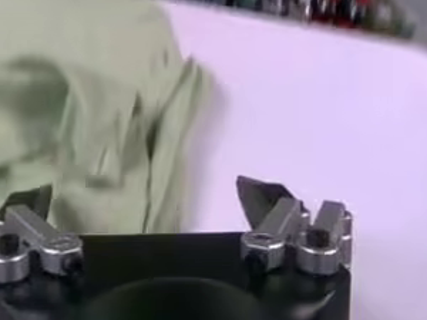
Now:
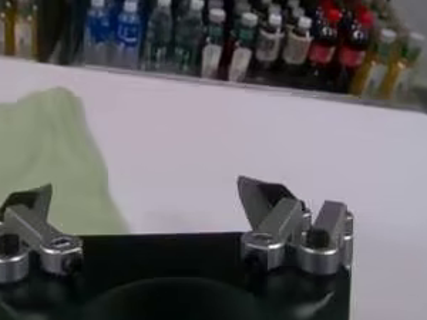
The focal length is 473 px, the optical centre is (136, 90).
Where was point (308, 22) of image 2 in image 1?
out of view
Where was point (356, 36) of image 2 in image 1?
[354, 12]
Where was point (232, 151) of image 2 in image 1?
[239, 56]
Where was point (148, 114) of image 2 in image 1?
[166, 24]
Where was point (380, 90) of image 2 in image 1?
hidden
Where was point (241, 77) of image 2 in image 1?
hidden
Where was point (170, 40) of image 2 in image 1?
hidden
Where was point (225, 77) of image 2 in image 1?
hidden
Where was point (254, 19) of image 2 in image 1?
out of view
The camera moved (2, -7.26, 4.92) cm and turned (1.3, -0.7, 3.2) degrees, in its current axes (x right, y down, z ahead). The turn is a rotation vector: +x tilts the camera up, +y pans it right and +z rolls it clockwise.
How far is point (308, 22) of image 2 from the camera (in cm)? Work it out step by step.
Match in image 1: out of view, so can't triangulate
Depth ≈ 116.0 cm
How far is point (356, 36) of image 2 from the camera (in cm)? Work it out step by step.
Match in image 1: (354, 12)
Lens distortion: small
Corrected for the turn = (354, 12) rotated by (-1.3, 0.7, -3.2) degrees = (356, 10)
Parallax in y = 10 - 36 = -26 px
Pixels from centre = 10 - 90 = -80 px
Depth = (focal length · move down - pixels from centre · move ahead) / parallax = (473 · (-7.26) - (-80) · 4.92) / (-26) = (-3433.98 - (-393.6)) / (-26) = -3040.38 / (-26) = 116.9 cm
